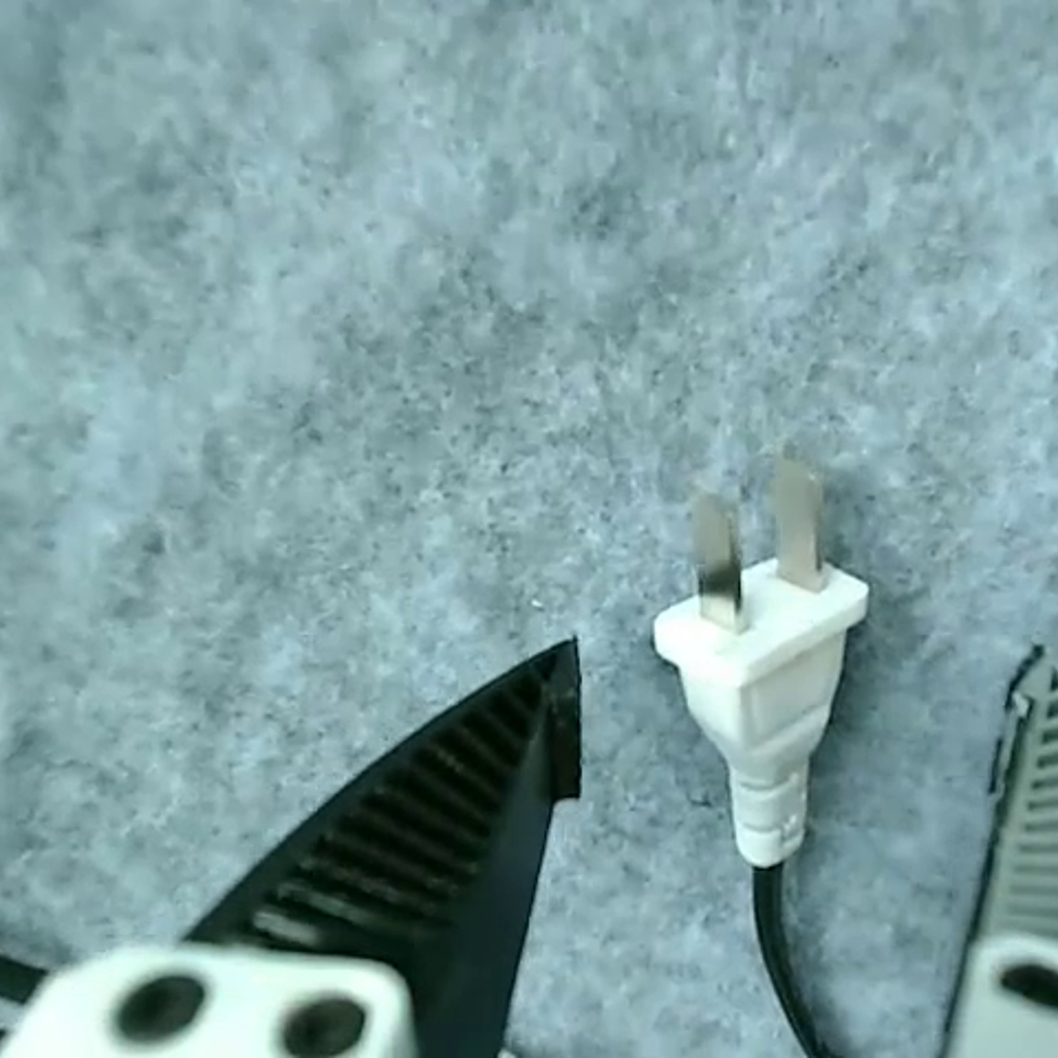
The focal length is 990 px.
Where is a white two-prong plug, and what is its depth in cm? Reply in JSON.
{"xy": [754, 644], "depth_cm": 11.4}
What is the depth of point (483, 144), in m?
0.112
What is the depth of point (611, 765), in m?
0.140
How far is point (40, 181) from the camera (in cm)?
11.9
